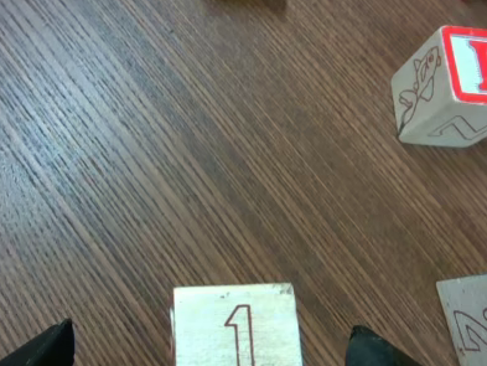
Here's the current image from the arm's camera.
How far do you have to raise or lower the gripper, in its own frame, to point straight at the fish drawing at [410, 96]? Up by 0.044 m.
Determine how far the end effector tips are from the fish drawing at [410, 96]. Roughly 0.116 m.
